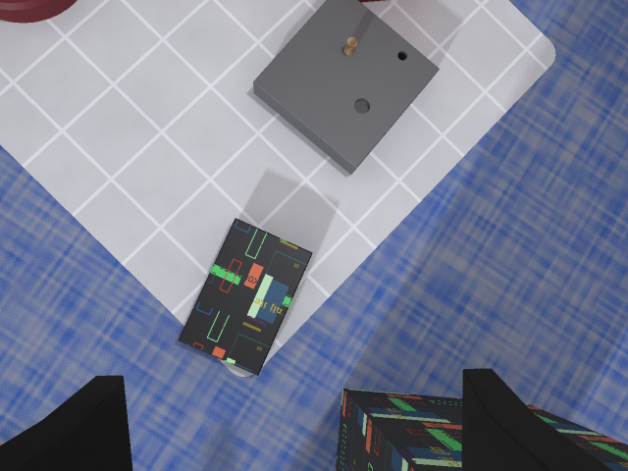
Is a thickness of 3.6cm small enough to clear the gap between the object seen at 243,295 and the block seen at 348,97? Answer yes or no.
yes
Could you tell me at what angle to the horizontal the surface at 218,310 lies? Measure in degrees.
0
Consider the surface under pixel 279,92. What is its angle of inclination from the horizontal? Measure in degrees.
0
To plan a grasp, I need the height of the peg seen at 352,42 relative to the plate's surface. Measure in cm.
1.3
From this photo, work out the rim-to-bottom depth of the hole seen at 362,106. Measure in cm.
0.4
